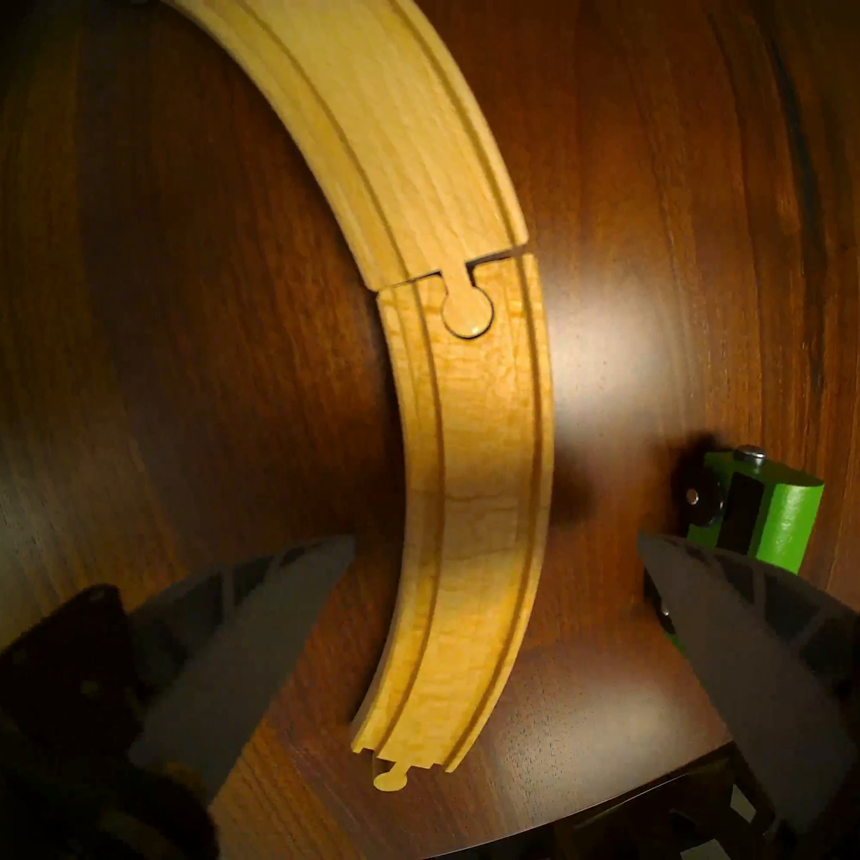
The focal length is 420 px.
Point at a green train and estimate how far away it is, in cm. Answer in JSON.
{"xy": [766, 510], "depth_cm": 10.9}
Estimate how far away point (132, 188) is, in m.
0.084
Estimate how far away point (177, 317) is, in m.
0.095
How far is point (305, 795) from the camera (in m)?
0.138
